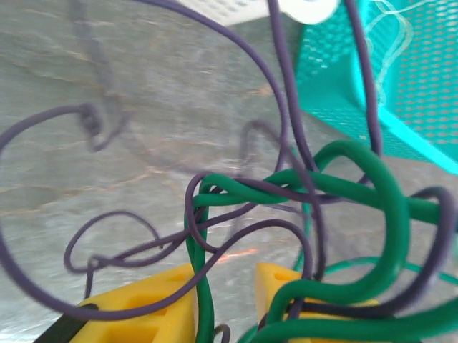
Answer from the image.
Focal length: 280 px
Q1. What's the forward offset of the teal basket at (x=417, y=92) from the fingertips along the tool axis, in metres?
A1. About 0.347 metres, forward only.

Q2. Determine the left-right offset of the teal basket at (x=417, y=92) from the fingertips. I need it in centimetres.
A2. For the teal basket at (x=417, y=92): 27.1 centimetres to the right.

